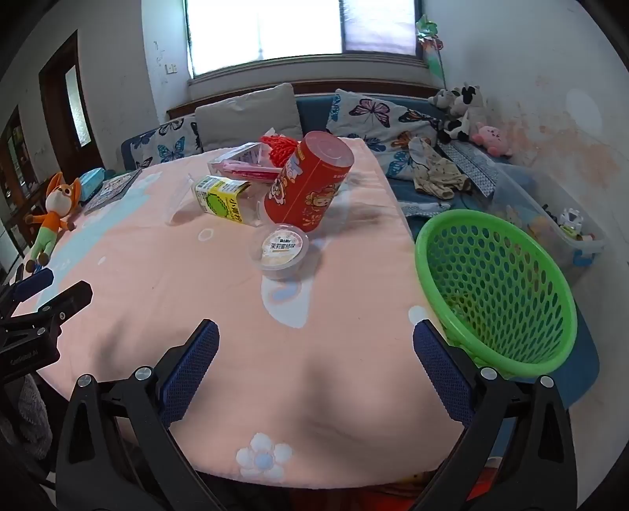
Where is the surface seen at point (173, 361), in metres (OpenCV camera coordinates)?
(-0.053, 0.040, 0.072)

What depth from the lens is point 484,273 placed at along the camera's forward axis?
14.24 inches

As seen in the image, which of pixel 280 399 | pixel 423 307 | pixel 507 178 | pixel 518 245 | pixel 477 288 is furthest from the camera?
pixel 507 178

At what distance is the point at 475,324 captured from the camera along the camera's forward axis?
0.408 meters

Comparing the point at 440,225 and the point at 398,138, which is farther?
the point at 398,138

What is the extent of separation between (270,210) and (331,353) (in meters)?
0.173

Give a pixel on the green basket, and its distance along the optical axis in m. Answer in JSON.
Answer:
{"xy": [499, 291], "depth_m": 0.346}

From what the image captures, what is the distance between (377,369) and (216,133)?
1.387 metres

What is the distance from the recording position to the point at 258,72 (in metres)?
1.553

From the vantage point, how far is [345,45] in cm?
145.4

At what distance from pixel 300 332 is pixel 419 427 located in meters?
0.136

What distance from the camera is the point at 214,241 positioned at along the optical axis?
0.319 m

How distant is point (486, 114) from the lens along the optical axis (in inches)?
34.89

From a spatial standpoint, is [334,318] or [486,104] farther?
[486,104]

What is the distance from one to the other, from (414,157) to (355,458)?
1168 mm

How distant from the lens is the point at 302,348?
0.202m

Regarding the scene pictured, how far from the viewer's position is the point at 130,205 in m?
0.455

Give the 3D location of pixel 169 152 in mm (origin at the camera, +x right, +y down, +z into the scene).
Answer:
(-882, -610, 1172)
